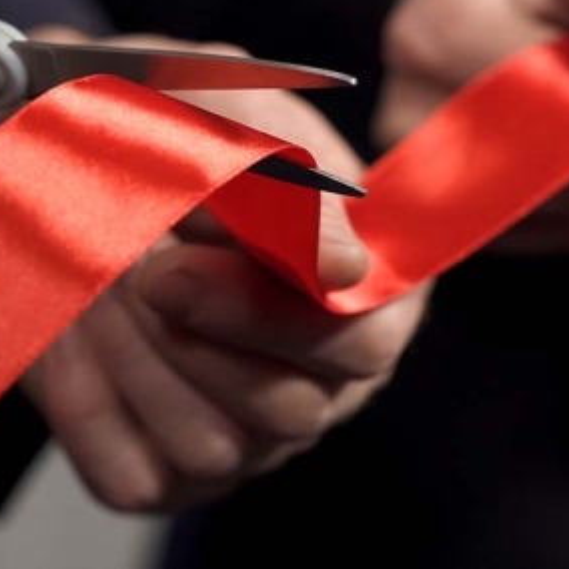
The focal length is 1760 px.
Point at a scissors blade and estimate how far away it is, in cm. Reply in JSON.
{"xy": [167, 69], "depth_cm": 46.1}
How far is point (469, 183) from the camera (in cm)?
55.0
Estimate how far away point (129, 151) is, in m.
0.441
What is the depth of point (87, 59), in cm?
46.7
